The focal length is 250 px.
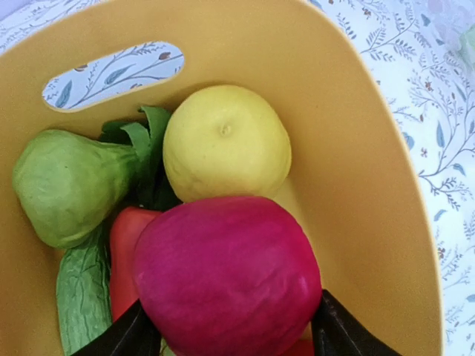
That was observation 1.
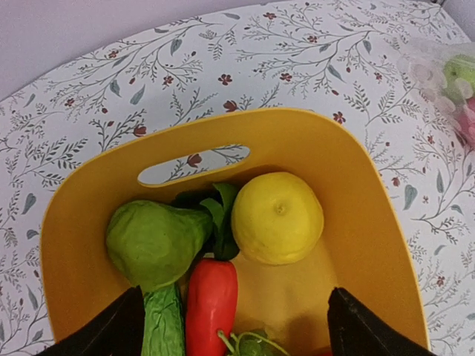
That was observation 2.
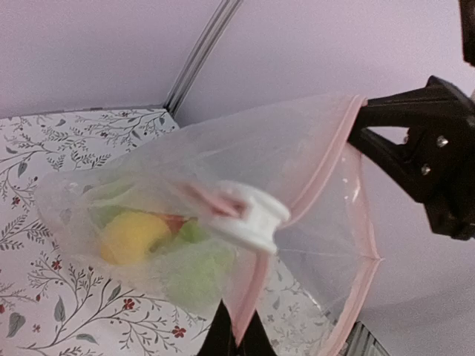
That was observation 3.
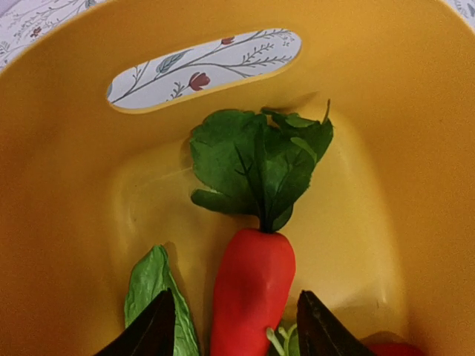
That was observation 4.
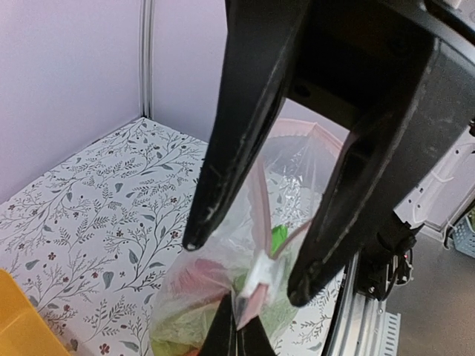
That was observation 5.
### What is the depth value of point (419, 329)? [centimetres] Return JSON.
{"estimate_cm": 33.8}

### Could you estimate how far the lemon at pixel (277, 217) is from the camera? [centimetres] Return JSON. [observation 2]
{"estimate_cm": 16.9}

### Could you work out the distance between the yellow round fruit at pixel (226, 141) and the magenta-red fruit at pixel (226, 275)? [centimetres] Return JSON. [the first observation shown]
{"estimate_cm": 6.5}

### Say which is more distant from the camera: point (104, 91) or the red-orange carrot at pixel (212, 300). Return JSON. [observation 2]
{"estimate": "point (104, 91)"}

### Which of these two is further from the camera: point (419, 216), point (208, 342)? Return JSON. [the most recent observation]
{"estimate": "point (419, 216)"}

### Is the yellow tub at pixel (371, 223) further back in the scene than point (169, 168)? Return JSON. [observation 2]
{"estimate": false}

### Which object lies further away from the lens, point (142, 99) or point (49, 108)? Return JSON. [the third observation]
{"estimate": "point (142, 99)"}

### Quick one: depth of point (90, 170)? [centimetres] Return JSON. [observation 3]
{"estimate_cm": 36.8}

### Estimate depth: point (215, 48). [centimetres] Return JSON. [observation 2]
{"estimate_cm": 30.6}

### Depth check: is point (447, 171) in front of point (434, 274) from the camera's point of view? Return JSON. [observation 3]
{"estimate": true}

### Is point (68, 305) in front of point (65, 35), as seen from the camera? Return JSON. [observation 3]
{"estimate": true}

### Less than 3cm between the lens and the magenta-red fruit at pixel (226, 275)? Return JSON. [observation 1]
{"estimate": false}

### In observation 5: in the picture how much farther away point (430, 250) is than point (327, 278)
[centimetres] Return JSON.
{"estimate_cm": 43.9}

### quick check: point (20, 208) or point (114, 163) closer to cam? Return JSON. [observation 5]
{"estimate": "point (20, 208)"}

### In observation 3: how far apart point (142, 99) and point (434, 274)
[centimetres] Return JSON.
{"estimate_cm": 75.8}

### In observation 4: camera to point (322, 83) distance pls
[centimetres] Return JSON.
{"estimate_cm": 12.4}

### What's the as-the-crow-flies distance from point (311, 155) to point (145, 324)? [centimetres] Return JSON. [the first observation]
{"estimate_cm": 11.2}

